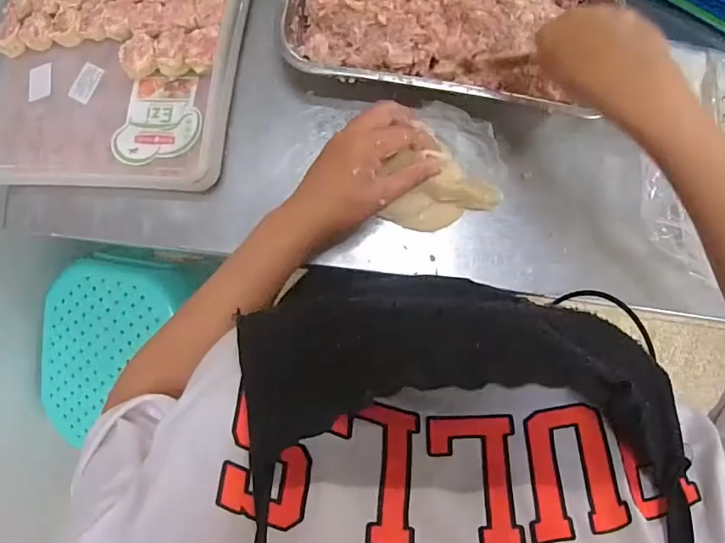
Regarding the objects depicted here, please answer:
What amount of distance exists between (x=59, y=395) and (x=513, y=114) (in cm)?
79.7

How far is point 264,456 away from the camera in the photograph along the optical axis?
21.0 centimetres

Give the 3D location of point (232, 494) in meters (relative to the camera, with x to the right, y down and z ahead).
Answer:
(-0.058, 0.096, 0.207)

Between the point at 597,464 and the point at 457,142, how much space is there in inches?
14.57

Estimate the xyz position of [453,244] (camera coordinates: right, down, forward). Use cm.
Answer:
(9.0, -2.7, 51.6)

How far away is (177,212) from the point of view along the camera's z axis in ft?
1.69

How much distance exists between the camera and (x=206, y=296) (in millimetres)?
394

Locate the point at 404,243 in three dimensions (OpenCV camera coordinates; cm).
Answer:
(4.1, -2.8, 51.4)

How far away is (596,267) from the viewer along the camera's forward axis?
0.52 m

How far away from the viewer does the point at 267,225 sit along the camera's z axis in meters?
0.40

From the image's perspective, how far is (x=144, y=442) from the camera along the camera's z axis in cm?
25.9

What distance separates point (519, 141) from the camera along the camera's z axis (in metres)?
0.51

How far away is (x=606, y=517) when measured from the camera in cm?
19.0

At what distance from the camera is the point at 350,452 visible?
22.7 cm
